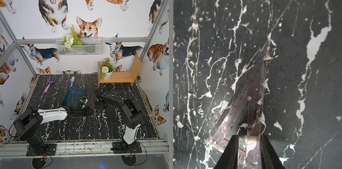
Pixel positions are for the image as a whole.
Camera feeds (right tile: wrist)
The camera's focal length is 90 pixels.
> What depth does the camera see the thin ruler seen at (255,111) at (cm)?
9.9
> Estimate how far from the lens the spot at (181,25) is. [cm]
8.1
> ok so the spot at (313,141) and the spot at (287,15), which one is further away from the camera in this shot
spot at (313,141)
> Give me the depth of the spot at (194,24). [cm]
8.1
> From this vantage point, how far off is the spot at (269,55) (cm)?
8.9
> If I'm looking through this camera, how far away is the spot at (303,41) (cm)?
8.9
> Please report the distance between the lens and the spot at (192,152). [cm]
10.7
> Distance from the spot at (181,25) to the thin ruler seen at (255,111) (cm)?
10.3
